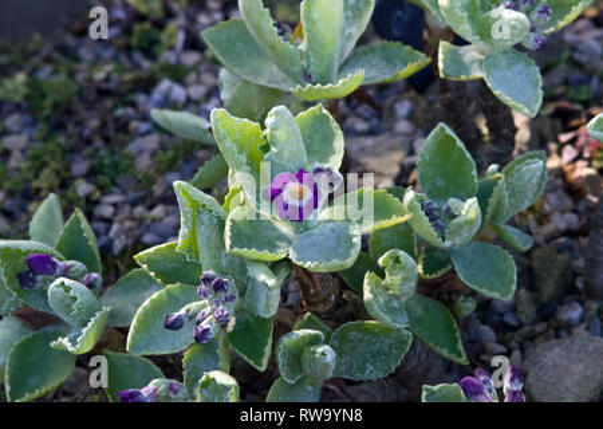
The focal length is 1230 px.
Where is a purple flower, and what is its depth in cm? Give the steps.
Location: (295, 195)
Opposite edges: (284, 173), (306, 217)
Span in pixels = sqrt((306 - 284)^2 + (217 - 173)^2) = 49 px
True span: about 2.0 cm
Distance = focal length * true span / span in pixels = 1230 * 2.0 / 49 = 50.2 cm
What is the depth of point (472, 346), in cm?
62.1
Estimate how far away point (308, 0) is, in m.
0.544
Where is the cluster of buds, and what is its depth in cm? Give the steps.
Location: (54, 271)
Opposite edges: (19, 272), (99, 276)
Span in pixels = sqrt((99 - 19)^2 + (276 - 272)^2) = 80 px
True span: about 3.5 cm
Distance = focal length * true span / span in pixels = 1230 * 3.5 / 80 = 53.8 cm
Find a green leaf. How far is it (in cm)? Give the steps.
Location: (244, 54)
Opposite edges: (209, 27), (287, 89)
Span in pixels = sqrt((287 - 209)^2 + (89 - 27)^2) = 100 px
True span: about 4.7 cm
Distance = focal length * true span / span in pixels = 1230 * 4.7 / 100 = 57.8 cm
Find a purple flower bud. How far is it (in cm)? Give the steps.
Location: (138, 394)
Opposite edges: (118, 396), (156, 393)
Span in pixels = sqrt((156 - 118)^2 + (396 - 393)^2) = 38 px
True span: about 1.5 cm
Distance = focal length * true span / span in pixels = 1230 * 1.5 / 38 = 48.6 cm
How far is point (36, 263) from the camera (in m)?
0.530
